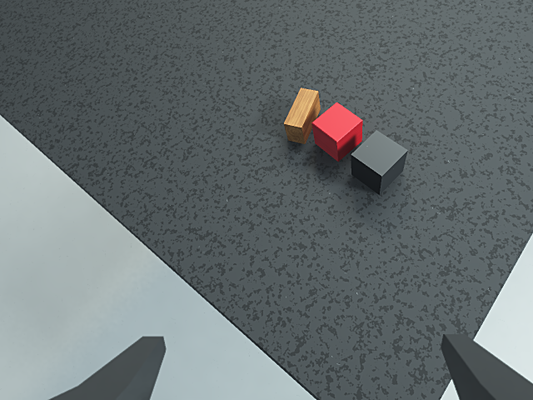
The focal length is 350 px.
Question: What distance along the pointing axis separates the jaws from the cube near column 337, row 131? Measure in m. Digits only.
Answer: 0.274

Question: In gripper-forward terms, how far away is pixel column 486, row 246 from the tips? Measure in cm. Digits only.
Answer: 19.8

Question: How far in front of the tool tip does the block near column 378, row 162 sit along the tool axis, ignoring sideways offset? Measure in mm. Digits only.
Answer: 239

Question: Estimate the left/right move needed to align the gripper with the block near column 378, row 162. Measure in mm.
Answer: 75 right

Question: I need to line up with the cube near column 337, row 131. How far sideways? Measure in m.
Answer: 0.038 right

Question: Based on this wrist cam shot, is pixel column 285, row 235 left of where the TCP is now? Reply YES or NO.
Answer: YES

